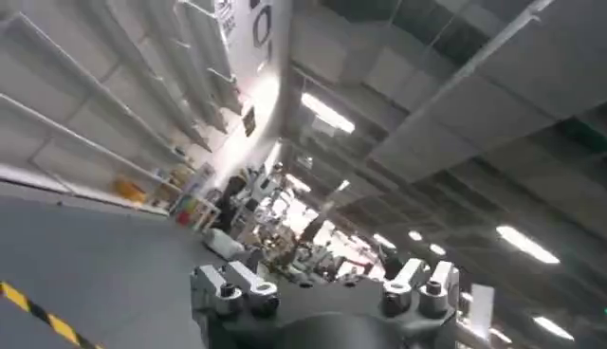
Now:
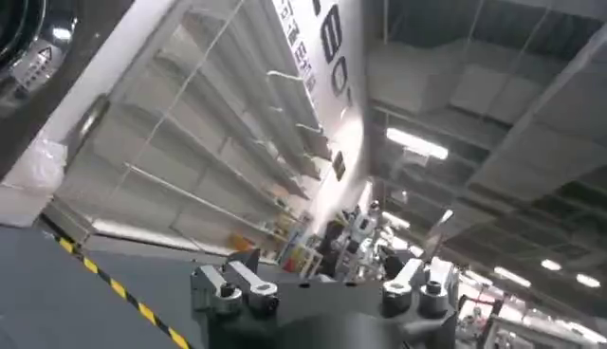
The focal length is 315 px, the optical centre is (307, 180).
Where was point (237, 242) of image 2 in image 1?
[124, 189]
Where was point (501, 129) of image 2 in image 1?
[402, 115]
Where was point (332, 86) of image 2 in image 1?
[253, 35]
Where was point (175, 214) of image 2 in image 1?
[37, 147]
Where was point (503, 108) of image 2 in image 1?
[406, 96]
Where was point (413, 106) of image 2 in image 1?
[330, 76]
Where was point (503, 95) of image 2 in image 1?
[408, 83]
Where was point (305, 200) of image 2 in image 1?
[208, 152]
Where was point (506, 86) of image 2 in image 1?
[413, 76]
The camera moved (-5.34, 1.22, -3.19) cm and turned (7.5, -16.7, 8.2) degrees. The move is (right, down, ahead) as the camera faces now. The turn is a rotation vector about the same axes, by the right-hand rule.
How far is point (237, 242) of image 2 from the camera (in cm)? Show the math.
Match in image 1: (124, 189)
Lens distortion: small
With the camera's turn undone = (124, 189) rotated by (-7.5, 16.7, -8.2) degrees = (235, 245)
Disparity in y = 245 − 242 = 3 px, too small to triangulate
Depth by eye ≈ 352.4 cm
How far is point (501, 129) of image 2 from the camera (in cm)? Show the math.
Match in image 1: (402, 115)
Lens distortion: small
With the camera's turn undone = (402, 115) rotated by (-7.5, 16.7, -8.2) degrees = (502, 130)
Disparity in x = 502 − 501 = 1 px, too small to triangulate
Depth by eye ≈ 537.5 cm
